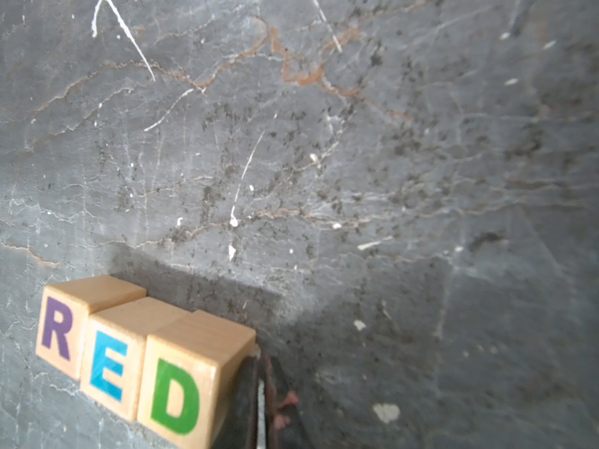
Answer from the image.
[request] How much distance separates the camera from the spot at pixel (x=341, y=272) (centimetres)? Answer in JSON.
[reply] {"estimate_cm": 9.4}
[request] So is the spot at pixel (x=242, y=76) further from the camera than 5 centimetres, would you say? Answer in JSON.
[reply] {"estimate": true}
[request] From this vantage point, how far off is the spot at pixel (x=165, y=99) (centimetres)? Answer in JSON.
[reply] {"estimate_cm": 11.3}
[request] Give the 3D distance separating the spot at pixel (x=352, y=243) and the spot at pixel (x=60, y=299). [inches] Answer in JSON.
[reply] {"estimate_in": 4.7}
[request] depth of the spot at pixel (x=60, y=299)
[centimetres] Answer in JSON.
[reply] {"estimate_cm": 9.1}
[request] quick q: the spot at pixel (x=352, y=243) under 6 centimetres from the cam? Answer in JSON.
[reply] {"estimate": false}
